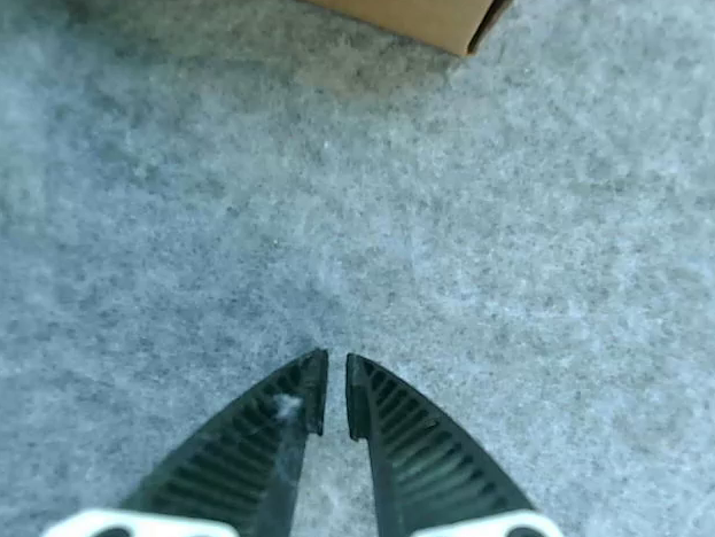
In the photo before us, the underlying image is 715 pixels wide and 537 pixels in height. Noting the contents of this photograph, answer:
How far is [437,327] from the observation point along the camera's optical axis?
0.136 m

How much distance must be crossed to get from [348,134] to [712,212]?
0.106 meters

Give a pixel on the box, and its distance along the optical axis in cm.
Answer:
(418,13), 13.4 cm

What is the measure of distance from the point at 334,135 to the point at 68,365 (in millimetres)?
87

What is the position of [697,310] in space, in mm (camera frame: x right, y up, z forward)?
(95, -12, 142)

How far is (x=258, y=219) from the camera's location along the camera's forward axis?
135 millimetres

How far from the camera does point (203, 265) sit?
5.23 inches

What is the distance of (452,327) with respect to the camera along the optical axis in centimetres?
13.6

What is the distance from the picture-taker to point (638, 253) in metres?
0.143

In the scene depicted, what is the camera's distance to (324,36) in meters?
0.142

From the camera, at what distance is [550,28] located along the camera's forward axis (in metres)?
0.147

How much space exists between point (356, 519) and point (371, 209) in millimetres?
79

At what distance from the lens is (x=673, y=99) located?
0.483 feet

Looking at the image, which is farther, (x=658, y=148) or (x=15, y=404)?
(x=658, y=148)

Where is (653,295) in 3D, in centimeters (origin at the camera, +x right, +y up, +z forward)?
(8.2, -0.7, 14.2)
